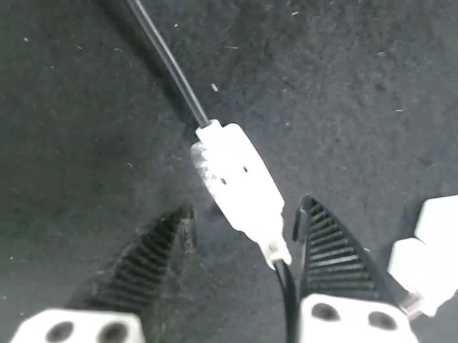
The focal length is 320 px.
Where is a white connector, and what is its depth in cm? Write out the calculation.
Pixel: (232, 171)
Endpoints: (220, 209), (272, 179)
Apparent size = √((272 - 220)² + (209 - 179)²) = 60 px
True size ≈ 3.0 cm
Distance from the camera = focal length · true size / apparent size = 320 · 3.0 / 60 = 16.0 cm
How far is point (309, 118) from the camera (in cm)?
17.2
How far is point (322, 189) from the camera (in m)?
0.194
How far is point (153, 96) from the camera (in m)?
0.151
